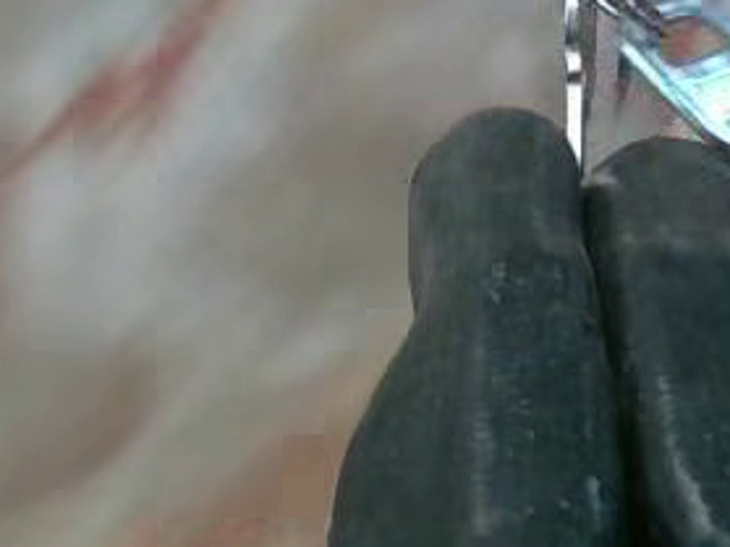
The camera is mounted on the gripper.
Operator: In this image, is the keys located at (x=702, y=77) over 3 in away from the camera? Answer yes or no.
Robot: Yes
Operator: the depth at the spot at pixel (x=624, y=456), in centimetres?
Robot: ~6.3 cm
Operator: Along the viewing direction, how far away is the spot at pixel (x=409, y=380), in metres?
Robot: ~0.068 m
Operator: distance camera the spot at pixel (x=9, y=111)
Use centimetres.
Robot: ~26.2 cm
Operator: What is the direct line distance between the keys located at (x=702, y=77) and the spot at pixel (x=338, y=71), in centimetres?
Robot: ~20.1 cm
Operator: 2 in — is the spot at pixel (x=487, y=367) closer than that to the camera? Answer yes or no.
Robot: No
